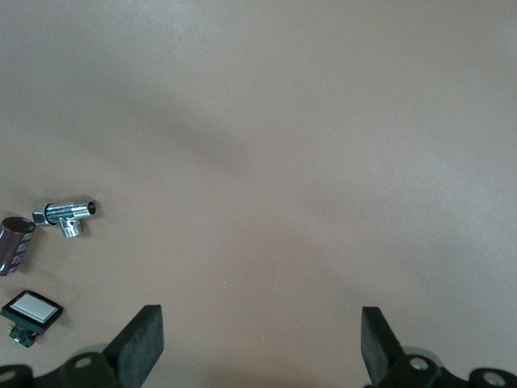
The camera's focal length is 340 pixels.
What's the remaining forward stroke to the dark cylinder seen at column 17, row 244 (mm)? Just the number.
199
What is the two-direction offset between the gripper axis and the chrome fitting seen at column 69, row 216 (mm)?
left: 217 and up: 24
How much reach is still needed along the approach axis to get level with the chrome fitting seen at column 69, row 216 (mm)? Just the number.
196
